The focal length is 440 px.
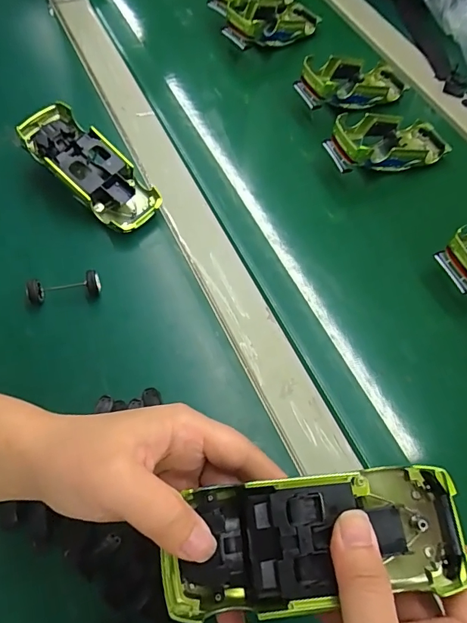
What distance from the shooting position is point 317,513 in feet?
0.647

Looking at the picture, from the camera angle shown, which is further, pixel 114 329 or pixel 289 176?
pixel 289 176

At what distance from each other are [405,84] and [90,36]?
15.31 inches

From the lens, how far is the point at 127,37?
75.4 centimetres

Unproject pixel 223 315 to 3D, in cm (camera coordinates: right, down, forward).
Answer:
(-0.8, 0.4, 35.7)

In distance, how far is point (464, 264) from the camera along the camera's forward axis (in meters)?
0.350

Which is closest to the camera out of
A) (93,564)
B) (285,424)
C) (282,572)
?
(282,572)

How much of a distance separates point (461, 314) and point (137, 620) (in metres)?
0.346

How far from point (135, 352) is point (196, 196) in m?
0.158

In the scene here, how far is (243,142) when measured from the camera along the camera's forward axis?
1.706ft

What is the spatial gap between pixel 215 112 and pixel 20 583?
1.473 ft

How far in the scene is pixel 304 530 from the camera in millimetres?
195

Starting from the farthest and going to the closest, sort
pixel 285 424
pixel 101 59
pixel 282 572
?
pixel 101 59 → pixel 285 424 → pixel 282 572

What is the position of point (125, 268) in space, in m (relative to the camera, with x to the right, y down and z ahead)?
(-0.091, -0.036, 0.369)

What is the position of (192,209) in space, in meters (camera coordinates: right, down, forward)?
(-0.037, -0.093, 0.401)

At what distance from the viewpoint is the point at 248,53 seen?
551mm

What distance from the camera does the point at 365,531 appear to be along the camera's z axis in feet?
0.606

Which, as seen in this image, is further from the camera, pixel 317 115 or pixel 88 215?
pixel 317 115

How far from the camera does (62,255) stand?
385 mm

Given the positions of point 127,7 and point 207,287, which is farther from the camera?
point 127,7

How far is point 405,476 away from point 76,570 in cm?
20.2

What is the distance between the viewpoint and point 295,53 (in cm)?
53.6

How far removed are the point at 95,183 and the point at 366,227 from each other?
0.264 m
